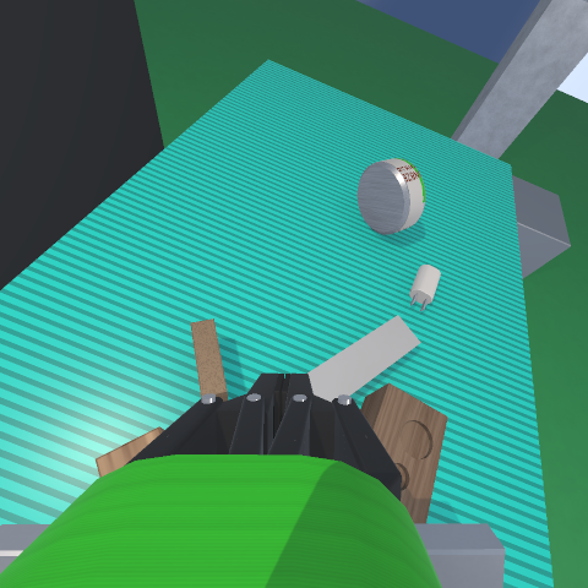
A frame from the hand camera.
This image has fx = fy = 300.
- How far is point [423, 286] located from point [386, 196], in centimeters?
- About 11.1 cm
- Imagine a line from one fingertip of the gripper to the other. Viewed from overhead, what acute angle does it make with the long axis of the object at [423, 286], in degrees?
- About 63 degrees
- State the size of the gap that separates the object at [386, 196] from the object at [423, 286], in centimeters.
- About 4.9 cm
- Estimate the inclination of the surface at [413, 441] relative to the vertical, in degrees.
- About 90 degrees
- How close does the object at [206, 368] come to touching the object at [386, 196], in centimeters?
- About 23.0 cm
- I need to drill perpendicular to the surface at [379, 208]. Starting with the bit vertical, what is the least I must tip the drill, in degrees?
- About 90 degrees
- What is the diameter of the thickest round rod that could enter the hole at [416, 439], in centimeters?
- About 2.6 cm
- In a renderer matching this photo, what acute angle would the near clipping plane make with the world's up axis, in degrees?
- About 58 degrees
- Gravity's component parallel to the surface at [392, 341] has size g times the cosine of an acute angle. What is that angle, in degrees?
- About 90 degrees
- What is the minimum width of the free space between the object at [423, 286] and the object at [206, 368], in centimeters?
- About 20.7 cm
